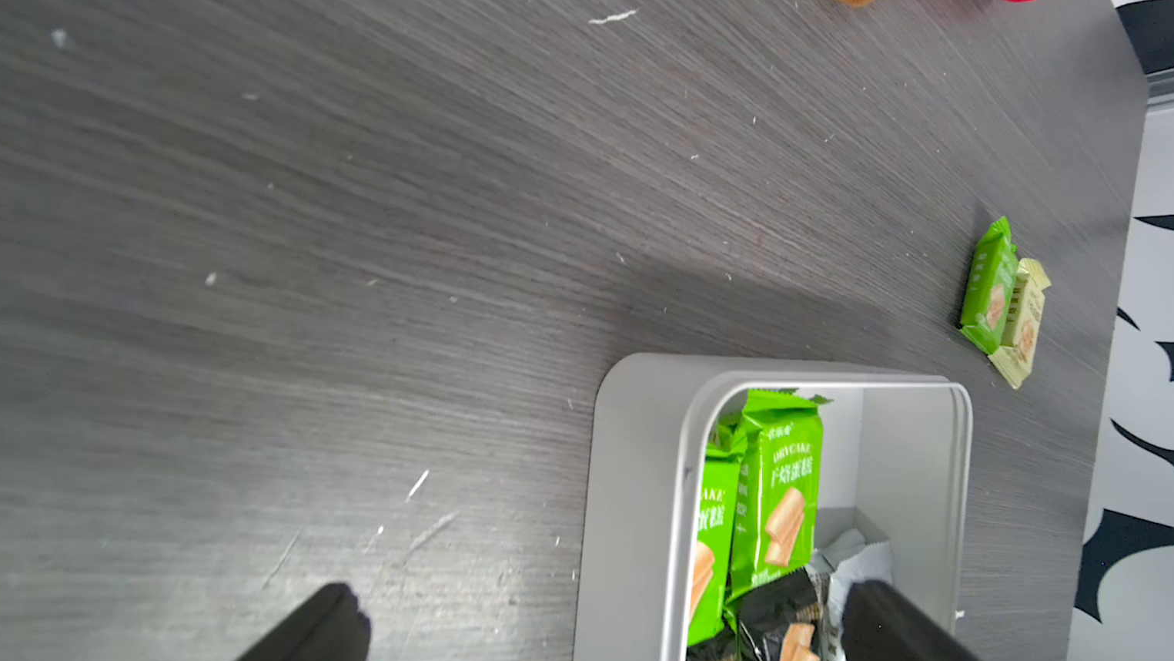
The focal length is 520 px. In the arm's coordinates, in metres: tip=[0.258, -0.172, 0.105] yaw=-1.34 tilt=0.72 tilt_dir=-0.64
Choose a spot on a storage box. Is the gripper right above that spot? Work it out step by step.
Storage box: pixel (896, 420)
Going straight down, the gripper lands at: (434, 481)
Gap right in the image ≈ 0.245 m
Gap up in the image ≈ -0.005 m (measured in the arm's xy plane; from this camera angle, the point appears above the landing spot)
Image right, in the arm's axes = (cos(yaw), sin(yaw)) = (cos(-1.34), sin(-1.34)) = (0.229, -0.973)
Image up, in the arm's axes = (-sin(yaw), cos(yaw)) = (0.973, 0.229)
Move = gap right × image right + gap up × image up = 0.245 × (0.229, -0.973) + (-0.005) × (0.973, 0.229) = (0.051, -0.240) m
Goal = tip + move = (0.258, -0.172) + (0.051, -0.240) = (0.309, -0.412) m
Length of the move = √(0.051² + (-0.240)²) = 0.245 m
Lined up (within 0.02 m)? 0.245 ≥ 0.02, so no
